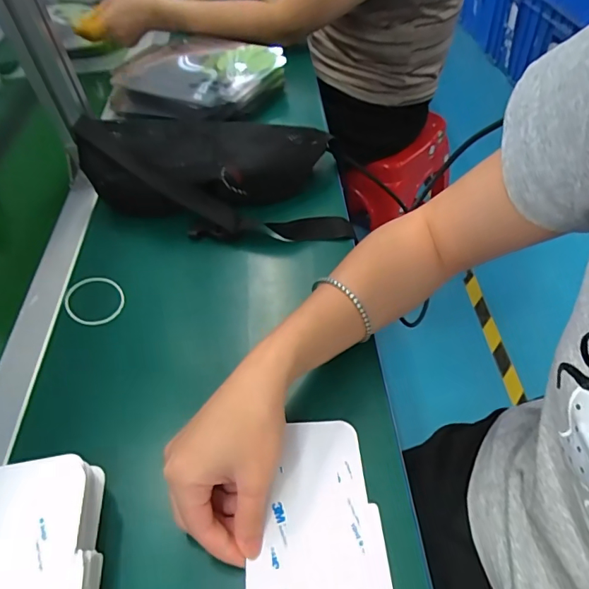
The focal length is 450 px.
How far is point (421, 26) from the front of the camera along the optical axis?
0.818 metres

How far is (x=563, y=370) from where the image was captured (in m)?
0.260

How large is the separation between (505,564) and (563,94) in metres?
0.338

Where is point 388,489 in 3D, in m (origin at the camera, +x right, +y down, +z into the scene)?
(0.066, 0.136, 0.318)

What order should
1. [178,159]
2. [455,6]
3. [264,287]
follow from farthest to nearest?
[455,6]
[178,159]
[264,287]

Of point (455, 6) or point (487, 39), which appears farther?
point (487, 39)

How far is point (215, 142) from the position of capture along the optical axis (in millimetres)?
508

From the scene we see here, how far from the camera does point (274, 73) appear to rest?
0.659 meters

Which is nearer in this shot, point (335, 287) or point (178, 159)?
point (335, 287)

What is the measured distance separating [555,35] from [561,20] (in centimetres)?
5.0

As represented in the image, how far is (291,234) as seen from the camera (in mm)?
476

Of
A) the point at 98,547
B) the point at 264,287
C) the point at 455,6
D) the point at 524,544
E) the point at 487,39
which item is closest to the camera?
the point at 98,547

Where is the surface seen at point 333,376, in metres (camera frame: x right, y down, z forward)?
(0.031, 0.064, 0.357)

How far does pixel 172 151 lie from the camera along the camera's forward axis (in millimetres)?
499

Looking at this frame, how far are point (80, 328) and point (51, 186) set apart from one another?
0.637 metres

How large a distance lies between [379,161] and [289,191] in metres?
0.520

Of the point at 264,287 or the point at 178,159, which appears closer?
the point at 264,287

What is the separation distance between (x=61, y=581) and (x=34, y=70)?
45.9 centimetres

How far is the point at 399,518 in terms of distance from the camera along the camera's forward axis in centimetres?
30.9

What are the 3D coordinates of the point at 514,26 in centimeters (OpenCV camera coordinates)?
(86.5, -105.3, 178.5)

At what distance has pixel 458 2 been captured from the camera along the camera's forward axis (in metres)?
0.818

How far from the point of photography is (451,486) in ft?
1.442

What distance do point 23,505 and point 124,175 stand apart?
1.062ft
